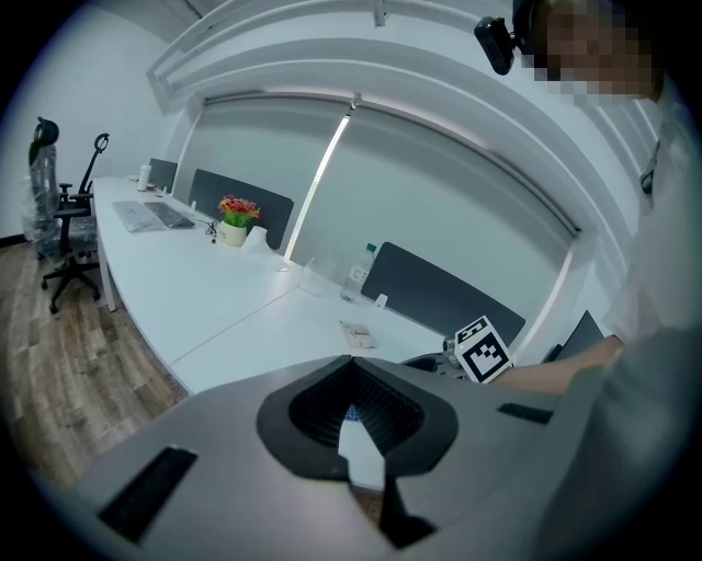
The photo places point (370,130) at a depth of 78.1 cm.
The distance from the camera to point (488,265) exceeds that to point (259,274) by 30.9 cm.
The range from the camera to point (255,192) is 64.4 cm.
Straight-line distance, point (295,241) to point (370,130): 81.1 cm.
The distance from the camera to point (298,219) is 96.7 cm.
